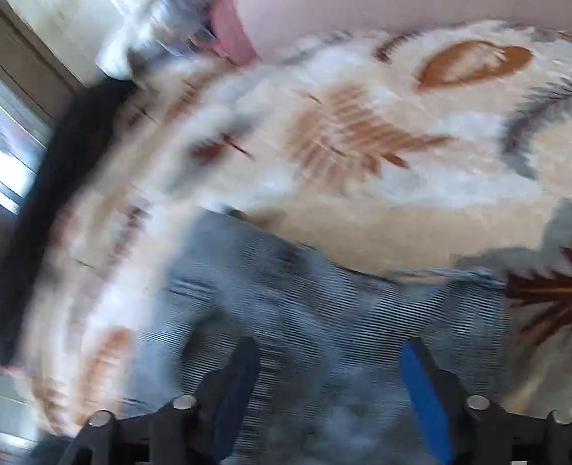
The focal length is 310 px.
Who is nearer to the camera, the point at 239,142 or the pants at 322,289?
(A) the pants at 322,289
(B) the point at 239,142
A

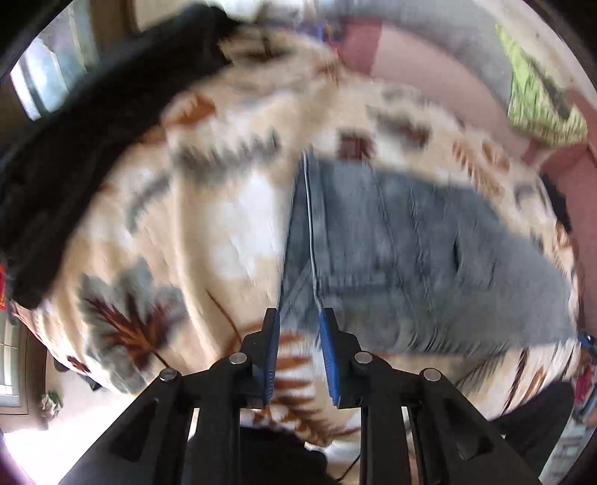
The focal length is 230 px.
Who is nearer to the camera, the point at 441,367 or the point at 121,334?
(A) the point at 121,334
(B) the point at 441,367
A

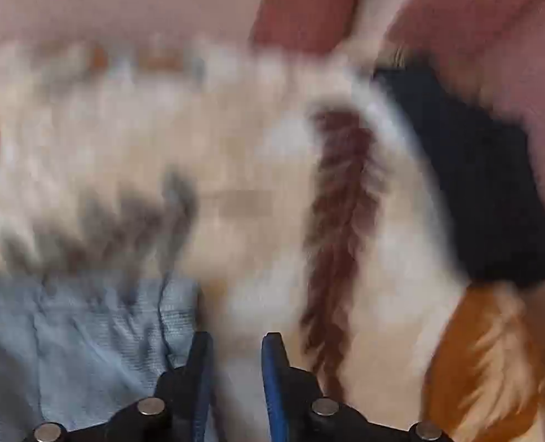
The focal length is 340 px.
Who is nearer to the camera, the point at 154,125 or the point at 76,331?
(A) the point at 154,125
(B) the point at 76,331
B

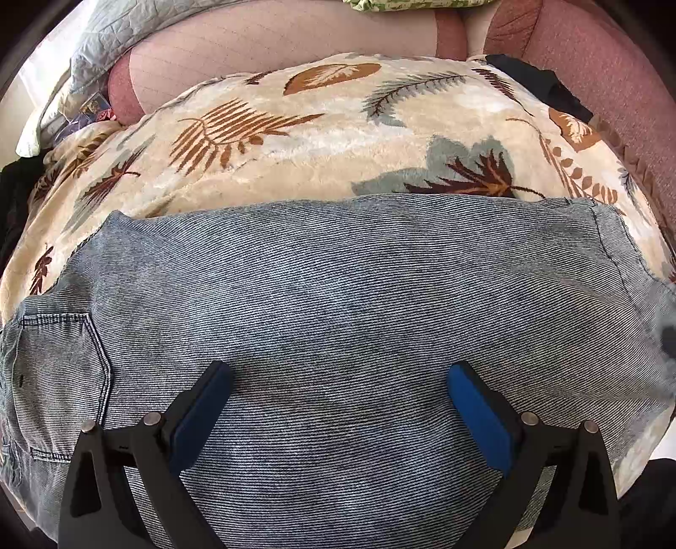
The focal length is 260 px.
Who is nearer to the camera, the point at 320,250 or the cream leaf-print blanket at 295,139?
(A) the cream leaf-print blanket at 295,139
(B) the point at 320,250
B

